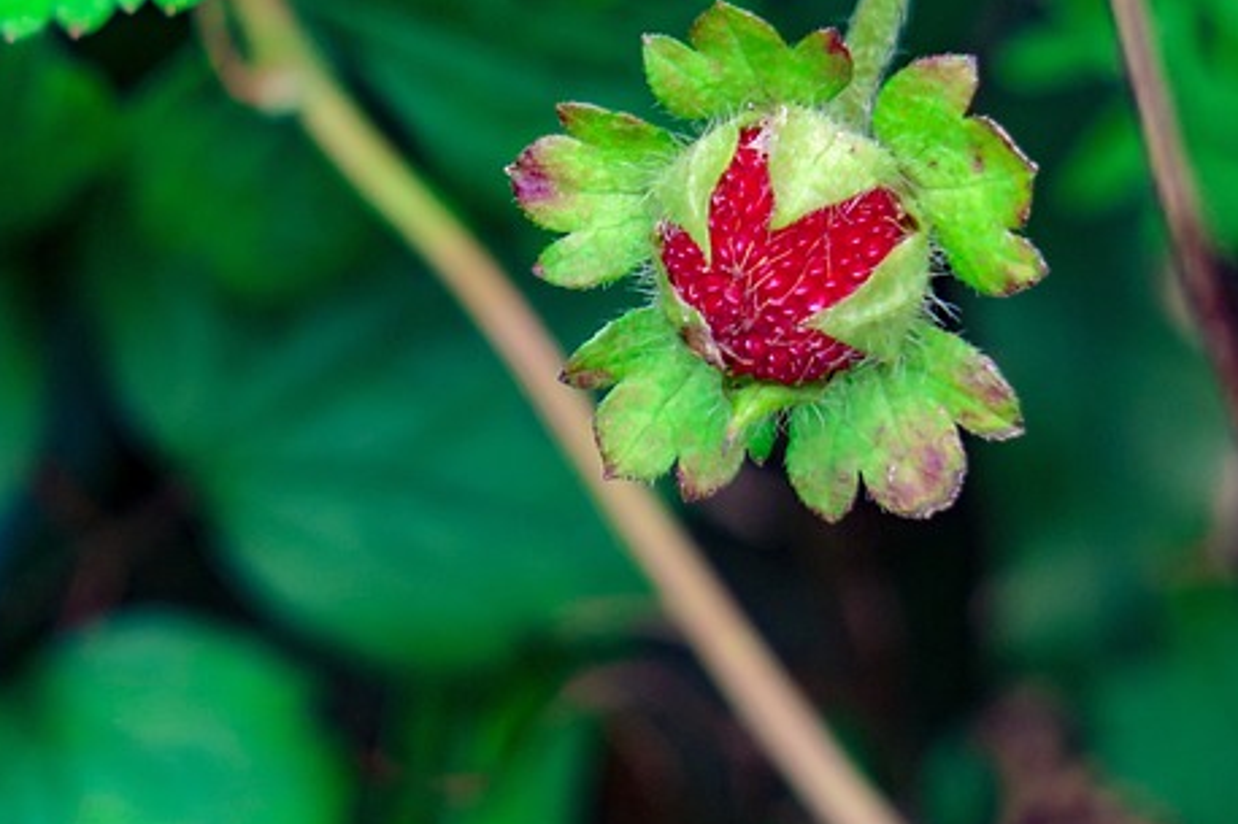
Find the real distance, not the image one, between the background leaf near <360, 463> and the green sepal near <898, 428>. Report lengths in inches. Format: JSON Answer: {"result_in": 2.9}
the mock strawberry fruit near <785, 263>, width
Report lengths in inches. Format: JSON Answer: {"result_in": 0.8}
To grasp the background leaf near <360, 463>, what opening width is needed (inches)? Format: JSON Answer: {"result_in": 0.8}
closer to camera: the green sepal near <898, 428> or the background leaf near <360, 463>? Format: JSON Answer: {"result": "green sepal"}
